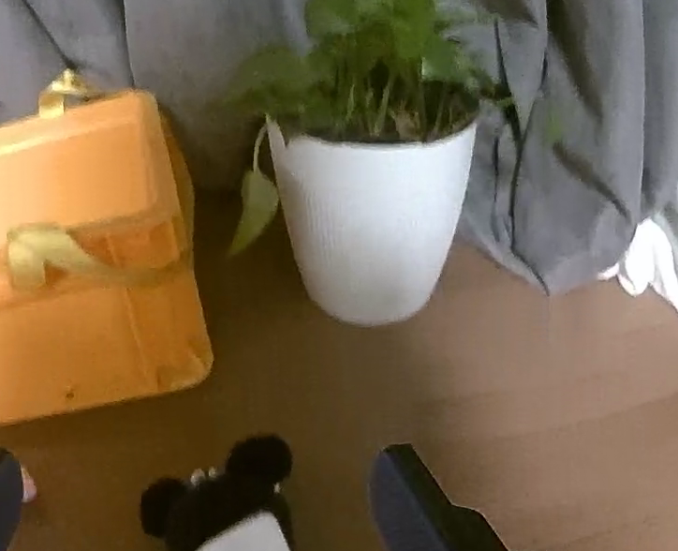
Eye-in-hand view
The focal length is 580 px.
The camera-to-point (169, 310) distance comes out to 0.34 metres.
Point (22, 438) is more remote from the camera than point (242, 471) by 0.04 metres.
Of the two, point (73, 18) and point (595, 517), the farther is point (73, 18).
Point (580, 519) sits 0.30 metres from the camera.
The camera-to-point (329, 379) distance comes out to 0.38 metres.
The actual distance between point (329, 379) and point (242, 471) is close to 0.11 metres.
